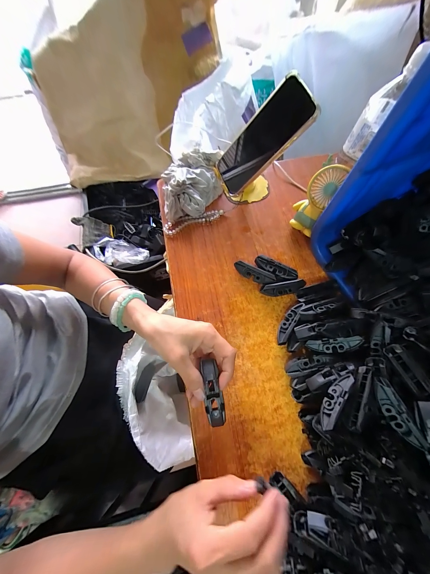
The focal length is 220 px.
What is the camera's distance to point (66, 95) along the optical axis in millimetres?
744

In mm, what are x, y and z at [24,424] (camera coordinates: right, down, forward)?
(-259, 187, 294)

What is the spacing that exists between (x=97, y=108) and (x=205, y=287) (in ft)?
2.85

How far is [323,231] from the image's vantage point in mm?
344

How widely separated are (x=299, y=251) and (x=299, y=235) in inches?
1.30

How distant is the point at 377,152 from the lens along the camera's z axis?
22.5cm

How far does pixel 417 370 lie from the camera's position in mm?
242

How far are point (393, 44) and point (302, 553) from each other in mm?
1184

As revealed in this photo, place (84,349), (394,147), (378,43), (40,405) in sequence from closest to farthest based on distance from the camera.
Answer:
(394,147), (40,405), (84,349), (378,43)

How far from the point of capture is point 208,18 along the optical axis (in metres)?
0.74

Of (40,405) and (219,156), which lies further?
(219,156)

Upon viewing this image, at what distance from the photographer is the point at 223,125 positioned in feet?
2.06

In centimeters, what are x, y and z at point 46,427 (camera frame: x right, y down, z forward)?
(-24.6, 20.5, 31.6)

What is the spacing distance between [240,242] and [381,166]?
8.33 inches

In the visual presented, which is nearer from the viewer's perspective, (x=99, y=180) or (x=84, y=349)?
(x=84, y=349)

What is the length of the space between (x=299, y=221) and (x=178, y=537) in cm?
42.2

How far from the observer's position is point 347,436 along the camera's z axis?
0.774 ft

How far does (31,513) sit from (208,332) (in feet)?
2.14

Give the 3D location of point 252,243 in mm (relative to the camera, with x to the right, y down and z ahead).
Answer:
(67, -78, 389)

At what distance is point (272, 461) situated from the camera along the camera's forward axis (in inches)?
10.80

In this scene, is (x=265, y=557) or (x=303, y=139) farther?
(x=303, y=139)

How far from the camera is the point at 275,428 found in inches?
11.29

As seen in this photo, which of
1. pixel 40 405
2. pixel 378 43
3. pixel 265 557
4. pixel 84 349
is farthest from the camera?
pixel 378 43
